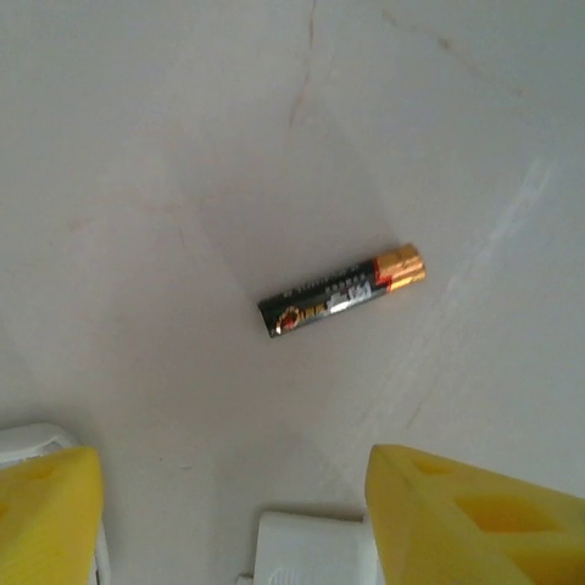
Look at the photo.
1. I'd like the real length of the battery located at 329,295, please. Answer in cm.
4.4
